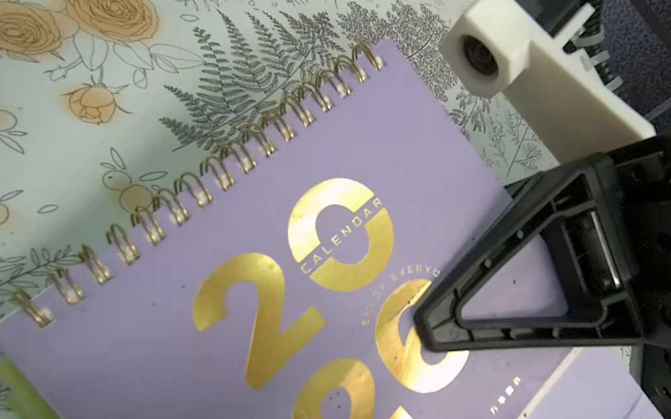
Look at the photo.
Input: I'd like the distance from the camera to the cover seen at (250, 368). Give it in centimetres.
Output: about 14 centimetres
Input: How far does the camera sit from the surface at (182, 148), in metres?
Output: about 0.22 metres
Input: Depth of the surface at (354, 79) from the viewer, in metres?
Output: about 0.16 metres
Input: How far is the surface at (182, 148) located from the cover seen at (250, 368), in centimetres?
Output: about 11 centimetres
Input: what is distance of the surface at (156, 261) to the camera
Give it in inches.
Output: about 6 inches
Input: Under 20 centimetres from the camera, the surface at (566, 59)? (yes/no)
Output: yes
